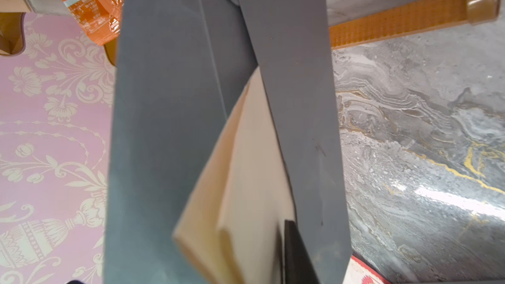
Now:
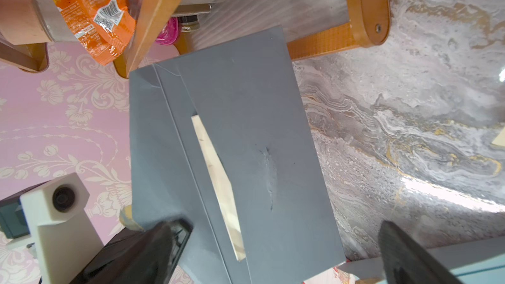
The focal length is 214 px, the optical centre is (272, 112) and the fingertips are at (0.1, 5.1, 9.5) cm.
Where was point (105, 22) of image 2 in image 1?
out of view
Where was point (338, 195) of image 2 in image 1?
[383, 208]
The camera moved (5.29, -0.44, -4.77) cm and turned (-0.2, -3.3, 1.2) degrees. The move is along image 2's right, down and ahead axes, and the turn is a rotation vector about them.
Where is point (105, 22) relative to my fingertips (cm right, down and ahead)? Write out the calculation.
Same point in image 1: out of view, so can't triangulate
Depth ≈ 21.4 cm
Right of the camera ≈ -16.8 cm
Down from the camera ≈ -8.4 cm
Offset = (right, down, depth) - fingertips = (-16.8, -8.4, 21.4) - (0.1, 5.1, 9.5) = (-16.9, -13.5, 11.9) cm
Between the fingers? no
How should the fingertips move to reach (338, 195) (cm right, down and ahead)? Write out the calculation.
Same point in image 1: (383, 208)
Lens distortion: small
With the camera's turn undone = (383, 208) rotated by (0.2, 3.3, -1.2) degrees = (401, 208)
Shift in x = 401 - 338 = 63 px
Pixels from centre = 401 - 272 = 129 px
Depth = (focal length · move right - pixels from centre · move ahead) / shift = (214 · 5.29 - 129 · (-4.77)) / 63 = (1132.06 - (-615.33)) / 63 = 1747.39 / 63 = 27.7 cm
Right of the camera ≈ 8.5 cm
Down from the camera ≈ 10.0 cm
Offset = (right, down, depth) - fingertips = (8.5, 10.0, 27.7) - (0.1, 5.1, 9.5) = (8.4, 4.9, 18.2) cm
Between the fingers? no
